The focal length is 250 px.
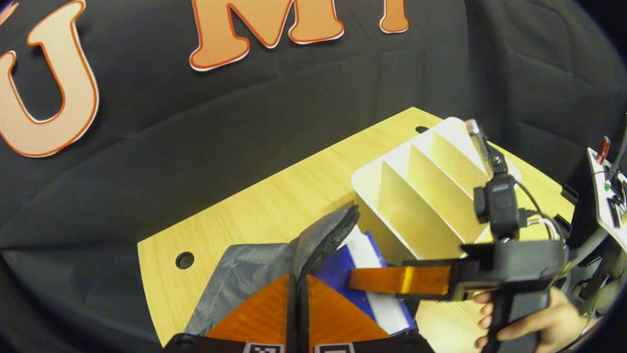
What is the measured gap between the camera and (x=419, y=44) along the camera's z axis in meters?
0.699

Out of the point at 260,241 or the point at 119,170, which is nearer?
the point at 119,170

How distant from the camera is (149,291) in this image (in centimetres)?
43.8

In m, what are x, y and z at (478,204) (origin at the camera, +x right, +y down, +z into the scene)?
(0.163, 0.030, 0.194)

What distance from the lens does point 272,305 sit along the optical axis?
0.331ft

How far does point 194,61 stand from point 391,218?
0.541 meters

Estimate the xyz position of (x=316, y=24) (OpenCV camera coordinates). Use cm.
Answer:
(1.6, -40.1, 45.4)

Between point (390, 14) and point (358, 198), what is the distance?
62.7 cm

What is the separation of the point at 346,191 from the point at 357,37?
483mm

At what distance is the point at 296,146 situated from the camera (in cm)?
69.6

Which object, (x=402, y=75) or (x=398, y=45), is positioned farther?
(x=402, y=75)

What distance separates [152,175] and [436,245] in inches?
24.67

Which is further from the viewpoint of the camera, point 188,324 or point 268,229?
point 268,229

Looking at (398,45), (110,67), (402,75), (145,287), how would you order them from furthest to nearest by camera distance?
(402,75)
(398,45)
(145,287)
(110,67)

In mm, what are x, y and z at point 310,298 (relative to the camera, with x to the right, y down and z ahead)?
(0, 71, 109)

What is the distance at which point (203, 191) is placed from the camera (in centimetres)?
58.9

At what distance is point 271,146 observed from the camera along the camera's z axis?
2.088 ft

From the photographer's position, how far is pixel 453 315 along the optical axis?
33.7cm

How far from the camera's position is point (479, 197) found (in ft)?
0.645

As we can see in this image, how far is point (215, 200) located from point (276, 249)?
0.261 metres

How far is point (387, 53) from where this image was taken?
64.9 cm

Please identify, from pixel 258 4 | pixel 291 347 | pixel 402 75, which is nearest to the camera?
pixel 291 347

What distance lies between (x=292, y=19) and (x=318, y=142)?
1.378 ft
